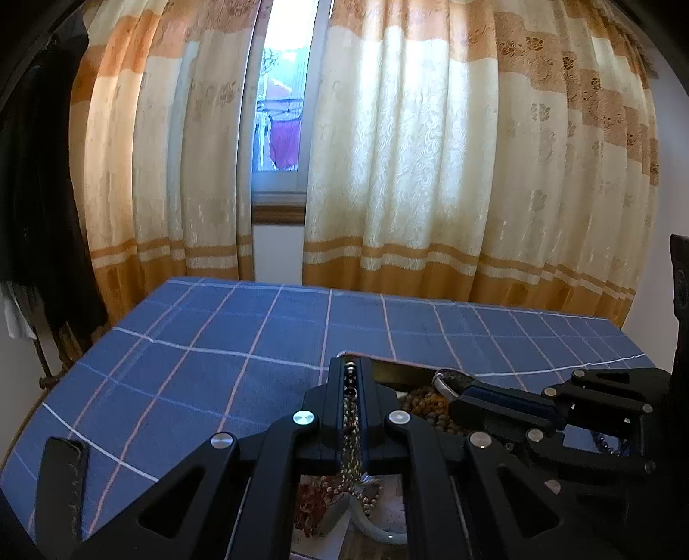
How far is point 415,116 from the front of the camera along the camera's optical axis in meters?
0.589

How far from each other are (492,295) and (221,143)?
3.203ft

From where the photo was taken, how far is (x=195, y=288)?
44.5 cm

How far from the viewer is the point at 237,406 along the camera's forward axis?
0.233 metres

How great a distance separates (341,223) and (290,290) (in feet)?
1.241

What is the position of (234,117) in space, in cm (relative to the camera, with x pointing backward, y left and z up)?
(-53.9, 29.9, 47.8)

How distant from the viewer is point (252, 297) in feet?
1.409

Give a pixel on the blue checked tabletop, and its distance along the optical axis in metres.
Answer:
[206,357], 0.288 metres

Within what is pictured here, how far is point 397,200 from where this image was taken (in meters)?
0.700

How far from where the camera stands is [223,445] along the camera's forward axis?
0.202ft

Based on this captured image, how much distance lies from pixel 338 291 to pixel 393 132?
18.40 inches

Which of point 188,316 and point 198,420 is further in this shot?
point 188,316

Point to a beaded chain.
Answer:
(352, 435)

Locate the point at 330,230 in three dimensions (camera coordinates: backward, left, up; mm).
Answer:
(-756, 47, 196)

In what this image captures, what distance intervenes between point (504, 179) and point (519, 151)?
126mm

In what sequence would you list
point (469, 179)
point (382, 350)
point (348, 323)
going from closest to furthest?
point (382, 350)
point (348, 323)
point (469, 179)

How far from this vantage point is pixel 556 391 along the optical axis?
0.097 meters

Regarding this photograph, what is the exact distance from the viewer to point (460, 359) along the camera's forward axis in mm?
337
